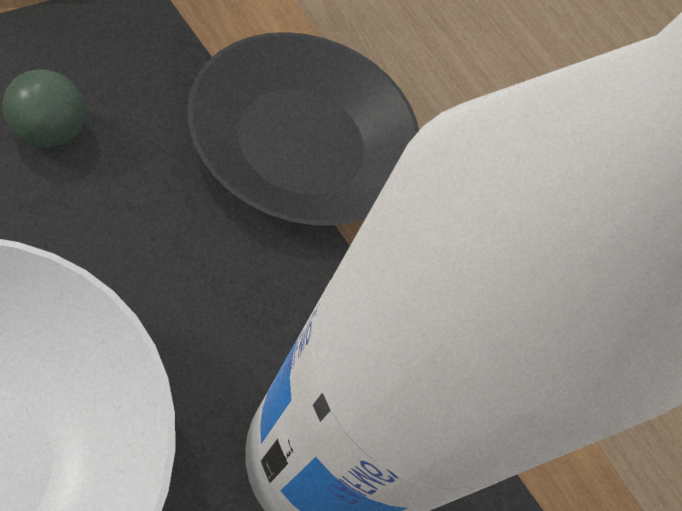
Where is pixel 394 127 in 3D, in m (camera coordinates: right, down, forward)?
(0.035, -0.084, 0.461)

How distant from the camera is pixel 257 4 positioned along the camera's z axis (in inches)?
19.87

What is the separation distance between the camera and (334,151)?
1.487 feet

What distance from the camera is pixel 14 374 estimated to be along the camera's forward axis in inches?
13.35

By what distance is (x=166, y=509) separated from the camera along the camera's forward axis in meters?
0.33

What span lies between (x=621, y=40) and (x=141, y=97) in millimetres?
1534

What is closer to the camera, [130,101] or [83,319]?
[83,319]

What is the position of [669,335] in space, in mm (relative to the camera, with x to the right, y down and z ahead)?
(63, 15, 135)

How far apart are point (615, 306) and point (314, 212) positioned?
29.2 centimetres

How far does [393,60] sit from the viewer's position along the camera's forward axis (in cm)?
145.6

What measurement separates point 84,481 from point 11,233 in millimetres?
141

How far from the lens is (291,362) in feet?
0.85

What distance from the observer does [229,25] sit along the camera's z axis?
48.9 centimetres

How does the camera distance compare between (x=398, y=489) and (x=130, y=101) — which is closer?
(x=398, y=489)

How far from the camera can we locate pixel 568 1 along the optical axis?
5.577 ft

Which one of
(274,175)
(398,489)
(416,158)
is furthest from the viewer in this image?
(274,175)

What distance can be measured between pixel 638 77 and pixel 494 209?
0.113ft
